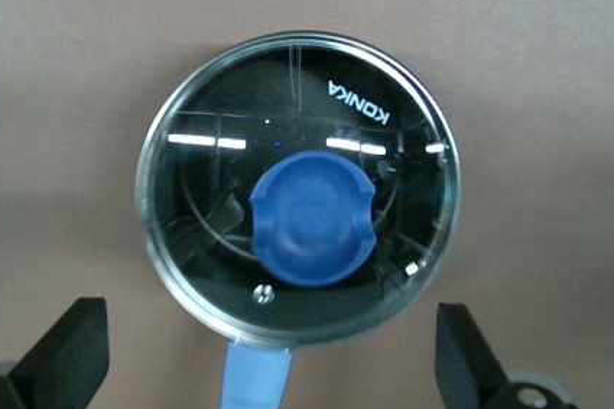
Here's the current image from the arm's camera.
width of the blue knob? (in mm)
54 mm.
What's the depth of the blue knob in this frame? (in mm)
253 mm.
